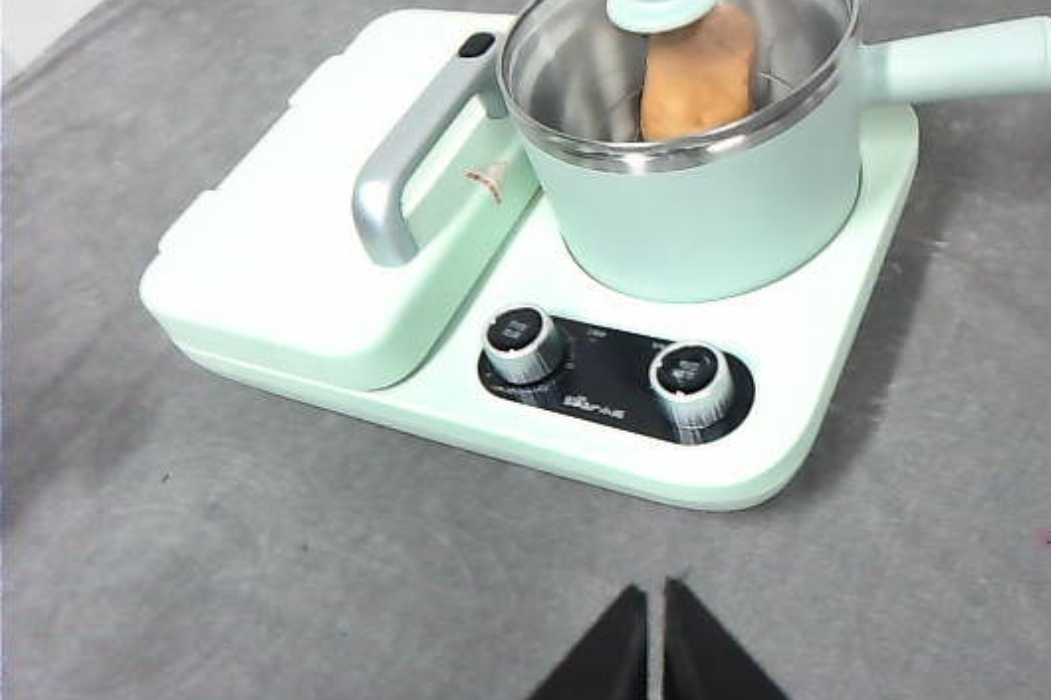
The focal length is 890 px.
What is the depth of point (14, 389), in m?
0.56
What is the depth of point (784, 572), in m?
0.39
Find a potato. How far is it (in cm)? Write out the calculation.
Position in the image: (699, 76)
Edge pixels: (647, 70), (752, 78)
Span in the image = √((752 - 647)² + (78 - 70)²) = 105 px
Actual span ≈ 4.6 cm
Distance from the camera = focal length · actual span / span in the image = 890 · 4.6 / 105 = 39.0 cm
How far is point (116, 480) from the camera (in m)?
0.50
